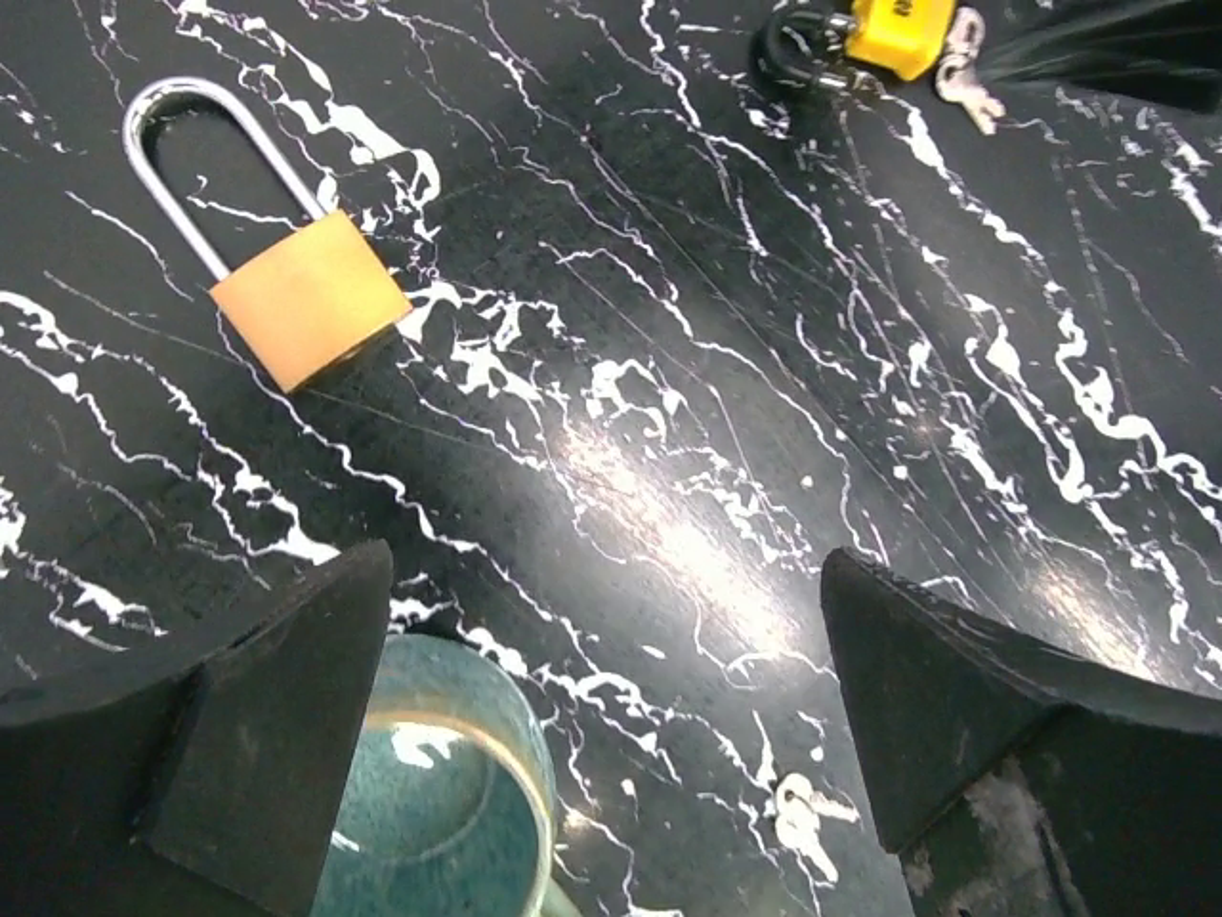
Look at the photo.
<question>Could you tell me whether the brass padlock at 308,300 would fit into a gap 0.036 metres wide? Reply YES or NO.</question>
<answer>NO</answer>
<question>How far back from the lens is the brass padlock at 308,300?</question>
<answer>Around 268 millimetres.</answer>
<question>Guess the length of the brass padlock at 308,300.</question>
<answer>around 119 millimetres</answer>
